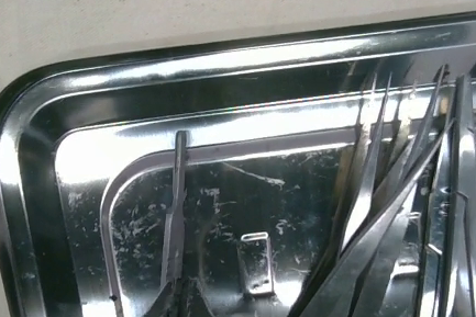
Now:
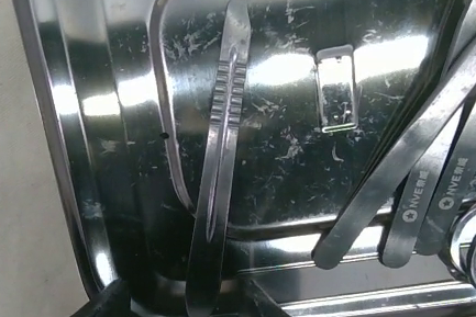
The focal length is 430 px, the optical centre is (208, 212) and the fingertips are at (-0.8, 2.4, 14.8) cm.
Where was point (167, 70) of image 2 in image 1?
[114, 247]
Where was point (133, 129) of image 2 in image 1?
[86, 292]
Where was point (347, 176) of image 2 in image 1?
out of view
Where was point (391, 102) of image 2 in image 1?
[301, 275]
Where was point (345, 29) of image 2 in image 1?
[262, 219]
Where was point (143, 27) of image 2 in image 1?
[95, 212]
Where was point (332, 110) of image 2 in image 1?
[253, 281]
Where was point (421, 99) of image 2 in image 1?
[323, 275]
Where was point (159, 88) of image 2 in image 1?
[108, 260]
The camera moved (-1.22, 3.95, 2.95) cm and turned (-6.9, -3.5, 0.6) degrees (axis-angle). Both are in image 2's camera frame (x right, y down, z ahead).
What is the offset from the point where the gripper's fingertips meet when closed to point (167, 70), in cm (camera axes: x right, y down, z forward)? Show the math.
In image 1: (114, 247)
Lens distortion: small
With the camera's turn undone = (114, 247) rotated by (6.9, 3.5, -0.6) degrees = (142, 196)
Disparity in y = 196 - 70 = 126 px
Pixels from centre = 196 - 212 = -16 px
Depth = (focal length * move down - pixels from centre * move ahead) / disparity = (430 * 3.95 - (-16) * 2.95) / 126 = (1698.5 - (-47.2)) / 126 = 1745.7 / 126 = 13.9 cm
Right of the camera = (x - centre x) * depth / focal length = (167 - 208) * 13.9 / 430 = -1.3 cm
Down from the camera = (y - centre y) * depth / focal length = (70 - 212) * 13.9 / 430 = -4.6 cm
From the fingertips = (right, down, depth) - fingertips = (-1.3, -4.6, 13.9) - (-0.8, 2.4, 14.8) = (-0.5, -7.0, -0.9) cm
Between the fingers? no
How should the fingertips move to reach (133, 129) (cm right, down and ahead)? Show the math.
In image 1: (86, 292)
Lens distortion: small
With the camera's turn undone = (86, 292) rotated by (6.9, 3.5, -0.6) degrees = (116, 240)
Disparity in y = 240 - 129 = 111 px
Pixels from centre = 240 - 212 = 28 px
Depth = (focal length * move down - pixels from centre * move ahead) / disparity = (430 * 3.95 - 28 * 2.95) / 111 = (1698.5 - 82.6) / 111 = 1615.9 / 111 = 14.6 cm
Right of the camera = (x - centre x) * depth / focal length = (133 - 208) * 14.6 / 430 = -2.5 cm
Down from the camera = (y - centre y) * depth / focal length = (129 - 212) * 14.6 / 430 = -2.8 cm
From the fingertips = (right, down, depth) - fingertips = (-2.5, -2.8, 14.6) - (-0.8, 2.4, 14.8) = (-1.7, -5.2, -0.2) cm
Between the fingers? no
